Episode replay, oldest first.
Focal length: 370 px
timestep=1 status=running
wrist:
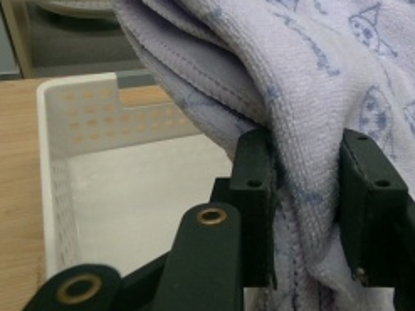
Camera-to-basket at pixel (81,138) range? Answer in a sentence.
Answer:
It's roughly 38 centimeters from the lens.
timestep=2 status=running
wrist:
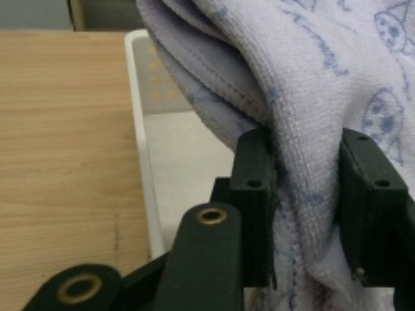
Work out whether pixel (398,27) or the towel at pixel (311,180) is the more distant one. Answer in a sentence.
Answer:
Pixel (398,27) sits farther back.
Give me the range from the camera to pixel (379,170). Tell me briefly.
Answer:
Maybe 8 centimeters.
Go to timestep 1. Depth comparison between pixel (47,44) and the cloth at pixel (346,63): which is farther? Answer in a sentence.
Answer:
Pixel (47,44) is the farther one.
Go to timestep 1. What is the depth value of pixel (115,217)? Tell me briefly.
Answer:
Approximately 34 centimeters.
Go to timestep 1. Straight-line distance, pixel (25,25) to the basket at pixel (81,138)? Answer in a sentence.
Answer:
They're about 143 centimeters apart.
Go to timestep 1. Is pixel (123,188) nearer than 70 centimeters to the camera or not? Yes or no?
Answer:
Yes.
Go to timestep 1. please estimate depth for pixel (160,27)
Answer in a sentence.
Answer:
Its depth is about 11 centimeters.
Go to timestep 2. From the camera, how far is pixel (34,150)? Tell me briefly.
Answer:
Estimated at 32 centimeters.
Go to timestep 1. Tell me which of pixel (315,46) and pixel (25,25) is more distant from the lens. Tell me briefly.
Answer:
Pixel (25,25), I'd say.
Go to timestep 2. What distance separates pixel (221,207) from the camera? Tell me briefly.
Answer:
About 7 centimeters.
